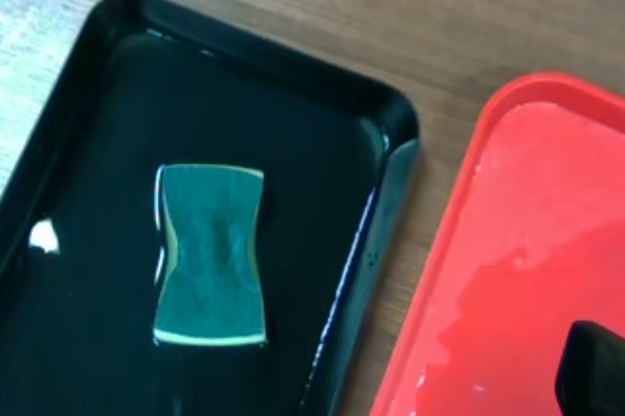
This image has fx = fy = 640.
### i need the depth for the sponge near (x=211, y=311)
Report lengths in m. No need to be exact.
0.32 m from the camera.

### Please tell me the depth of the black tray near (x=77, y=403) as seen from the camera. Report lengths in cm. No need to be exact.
33 cm, roughly.

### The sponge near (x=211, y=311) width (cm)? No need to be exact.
That'd be about 4 cm.

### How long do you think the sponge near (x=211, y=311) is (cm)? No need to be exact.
That's around 9 cm.

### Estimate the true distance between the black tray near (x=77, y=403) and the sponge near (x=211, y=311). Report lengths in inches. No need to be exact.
~3 in

